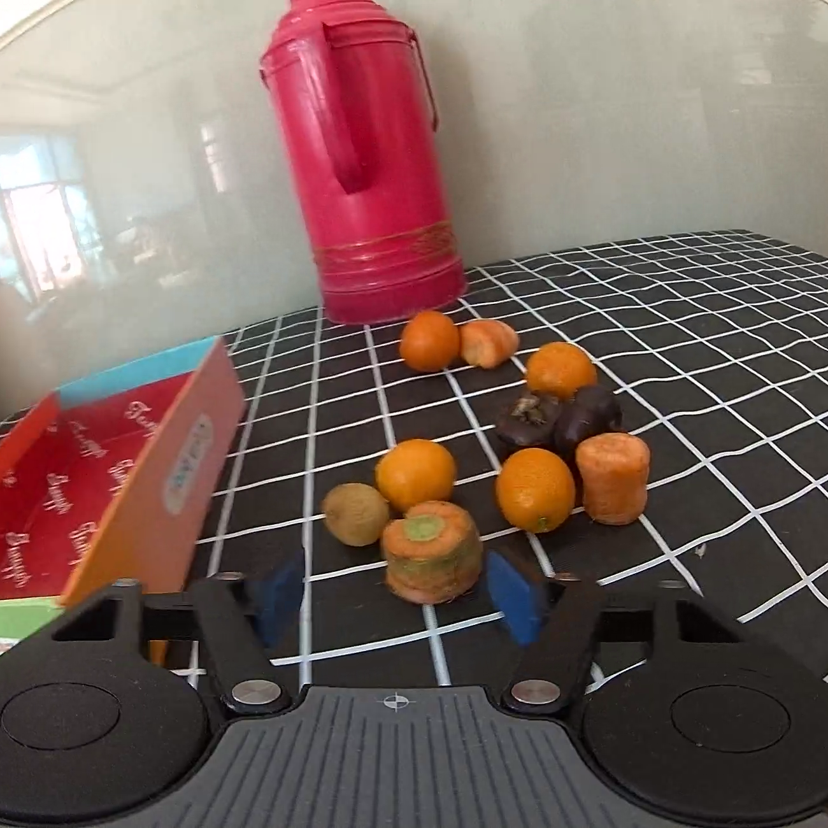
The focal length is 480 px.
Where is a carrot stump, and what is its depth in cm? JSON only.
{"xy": [431, 551], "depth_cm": 15.3}
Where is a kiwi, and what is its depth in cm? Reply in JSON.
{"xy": [355, 514], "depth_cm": 18.5}
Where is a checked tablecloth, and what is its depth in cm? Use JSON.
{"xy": [715, 382], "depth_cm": 23.3}
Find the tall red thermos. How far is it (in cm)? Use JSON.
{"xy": [378, 172], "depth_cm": 35.2}
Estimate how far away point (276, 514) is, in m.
0.224
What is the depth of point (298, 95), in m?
0.313
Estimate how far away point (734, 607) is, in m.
0.123
